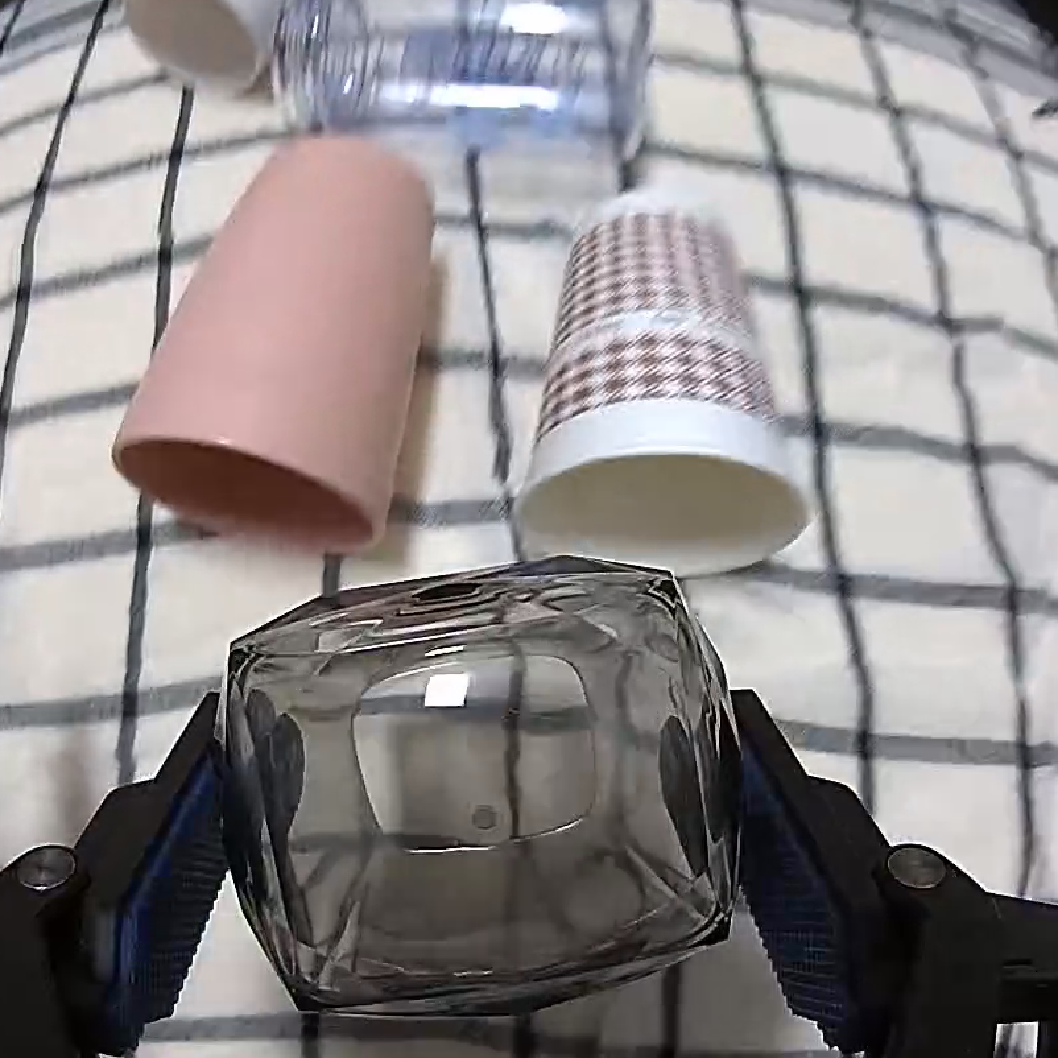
If the robot shifts sideways to the camera's right, does it go toward or away from the white cup at 206,3?
1. toward
2. away from
Answer: 2.
After rotating the image a quarter turn to the left, would the pink cup at 265,420 sit below or above the paper cup at 661,455?
1. above
2. below
Answer: 2.
If this photo were rotated a quarter turn clockwise, would the pink cup at 265,420 end up above or below the paper cup at 661,455?
1. below
2. above
Answer: 2.
If something struck the cloth at 997,635 on its left as seen in the photo, would the cloth at 997,635 move toward the edge or the middle of the frame?
1. the edge
2. the middle
Answer: 1.
Is `depth(the white cup at 206,3) - depth(the paper cup at 661,455)` positive or negative?
1. negative
2. positive
Answer: 2.
If you stood in front of the camera looking at it, would the white cup at 206,3 be on your left?
1. yes
2. no
Answer: 2.
